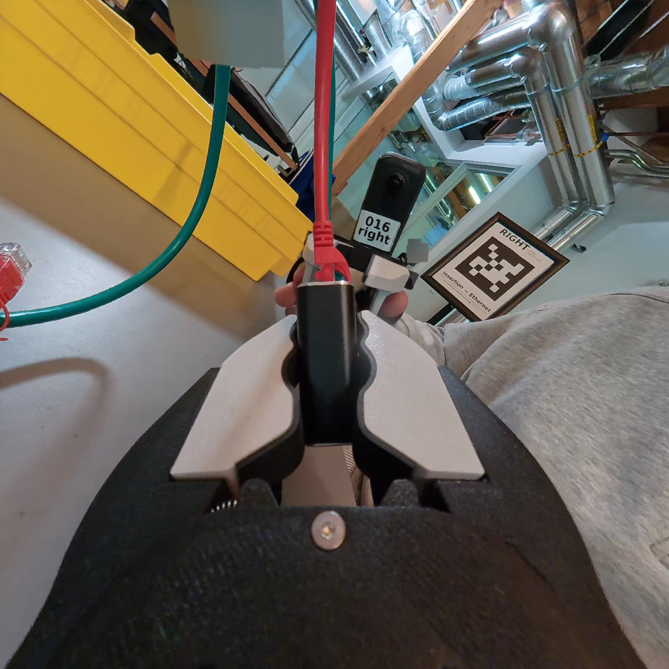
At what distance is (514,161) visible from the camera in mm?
2938

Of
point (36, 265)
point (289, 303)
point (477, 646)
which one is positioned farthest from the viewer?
point (289, 303)

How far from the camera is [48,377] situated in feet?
0.392

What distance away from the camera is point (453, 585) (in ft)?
0.143

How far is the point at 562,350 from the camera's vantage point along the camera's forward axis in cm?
30.2

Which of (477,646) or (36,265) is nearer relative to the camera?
(477,646)

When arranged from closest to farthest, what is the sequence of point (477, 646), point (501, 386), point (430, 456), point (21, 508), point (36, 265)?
1. point (477, 646)
2. point (430, 456)
3. point (21, 508)
4. point (36, 265)
5. point (501, 386)

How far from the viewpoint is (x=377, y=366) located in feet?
0.305

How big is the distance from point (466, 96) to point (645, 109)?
1514 mm

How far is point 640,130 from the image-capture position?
2.485m

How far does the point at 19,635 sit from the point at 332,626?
9.6 centimetres

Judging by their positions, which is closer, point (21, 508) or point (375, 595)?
point (375, 595)

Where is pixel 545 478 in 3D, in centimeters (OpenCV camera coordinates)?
(4.5, 3.1, 6.2)

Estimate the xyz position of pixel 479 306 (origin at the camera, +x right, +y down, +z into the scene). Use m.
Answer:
(0.411, -0.079, 0.814)

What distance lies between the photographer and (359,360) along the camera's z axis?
10.4cm

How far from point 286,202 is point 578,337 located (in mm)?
342

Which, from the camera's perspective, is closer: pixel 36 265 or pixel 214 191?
pixel 36 265

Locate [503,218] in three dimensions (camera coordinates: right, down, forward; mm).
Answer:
(512, -352, 870)

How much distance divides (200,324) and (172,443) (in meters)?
0.168

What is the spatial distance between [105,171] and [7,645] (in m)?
0.338

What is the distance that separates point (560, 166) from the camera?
97.75 inches

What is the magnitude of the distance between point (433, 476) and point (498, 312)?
0.857 m

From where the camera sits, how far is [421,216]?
392.4 centimetres
